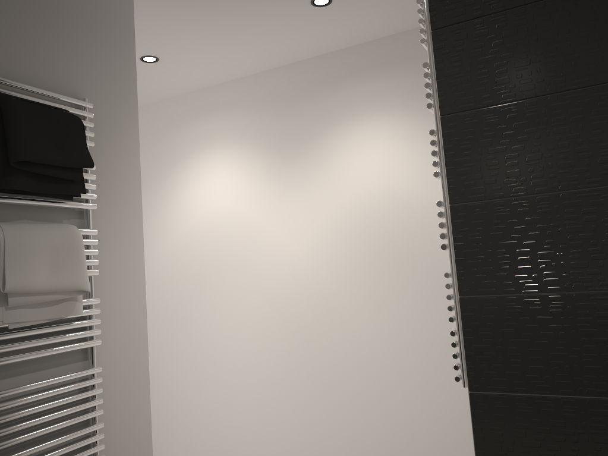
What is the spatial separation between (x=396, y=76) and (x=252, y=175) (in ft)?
3.58

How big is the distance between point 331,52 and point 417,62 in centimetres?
55

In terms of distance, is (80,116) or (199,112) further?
(199,112)

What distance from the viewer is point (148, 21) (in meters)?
2.61

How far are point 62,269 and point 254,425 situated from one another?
2.09 metres

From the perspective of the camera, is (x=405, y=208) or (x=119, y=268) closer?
(x=119, y=268)

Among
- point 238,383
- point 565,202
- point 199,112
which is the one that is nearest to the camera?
point 565,202

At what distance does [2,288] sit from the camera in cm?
147

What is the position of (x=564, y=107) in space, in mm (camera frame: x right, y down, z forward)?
(733, -338, 1473)

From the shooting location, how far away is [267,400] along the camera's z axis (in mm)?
3298

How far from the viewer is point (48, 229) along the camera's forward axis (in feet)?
5.35

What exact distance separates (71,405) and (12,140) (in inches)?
34.0

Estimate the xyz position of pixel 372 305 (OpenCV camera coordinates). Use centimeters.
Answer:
(39, 44, 299)

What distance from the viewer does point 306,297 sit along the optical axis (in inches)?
125

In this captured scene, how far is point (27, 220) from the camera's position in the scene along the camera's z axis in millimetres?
1647

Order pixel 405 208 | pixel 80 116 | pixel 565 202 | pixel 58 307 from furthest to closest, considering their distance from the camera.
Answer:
1. pixel 405 208
2. pixel 80 116
3. pixel 58 307
4. pixel 565 202

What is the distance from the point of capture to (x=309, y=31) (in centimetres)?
285

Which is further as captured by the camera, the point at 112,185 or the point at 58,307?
the point at 112,185

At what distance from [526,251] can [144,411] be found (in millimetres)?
1462

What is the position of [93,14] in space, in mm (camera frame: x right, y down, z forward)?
(-789, -800, 1951)

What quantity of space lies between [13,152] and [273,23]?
1.66 meters

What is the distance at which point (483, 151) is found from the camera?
1.57 metres

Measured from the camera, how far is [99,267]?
187 cm
